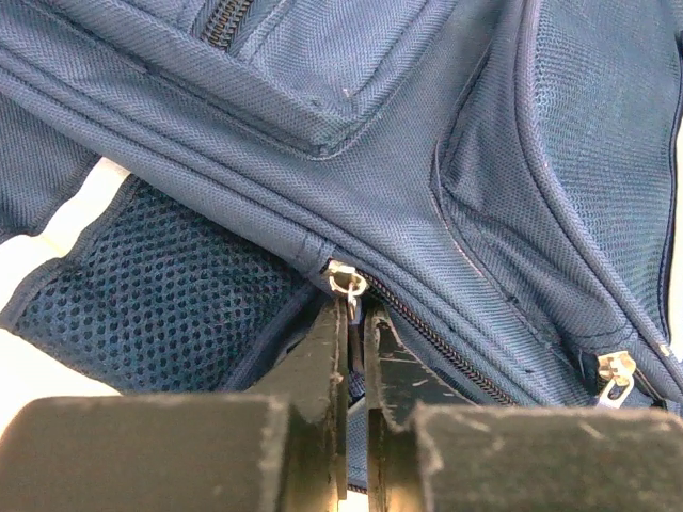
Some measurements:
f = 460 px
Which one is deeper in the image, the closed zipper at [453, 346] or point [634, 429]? The closed zipper at [453, 346]
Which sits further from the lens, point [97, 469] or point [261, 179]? Point [261, 179]
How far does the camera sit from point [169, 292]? 13.2 centimetres
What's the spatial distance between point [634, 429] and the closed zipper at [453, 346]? 9.5 centimetres
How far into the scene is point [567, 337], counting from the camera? 13.5 centimetres
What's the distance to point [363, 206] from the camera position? 12.4 centimetres
